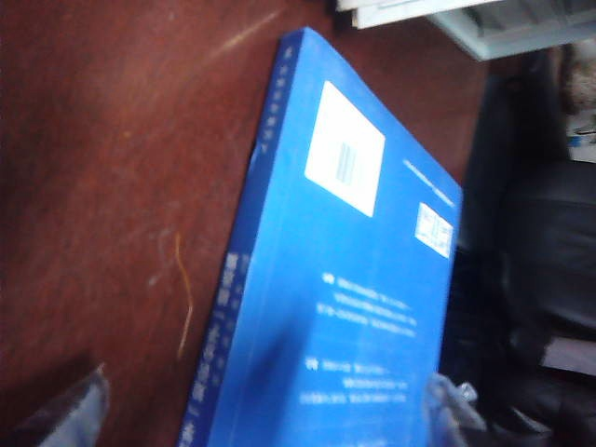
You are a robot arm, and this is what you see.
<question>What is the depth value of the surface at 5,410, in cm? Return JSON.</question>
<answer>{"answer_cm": 10.4}</answer>
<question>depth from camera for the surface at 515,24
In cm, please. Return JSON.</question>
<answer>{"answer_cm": 33.0}</answer>
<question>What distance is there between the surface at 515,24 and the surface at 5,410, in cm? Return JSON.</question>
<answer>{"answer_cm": 38.4}</answer>
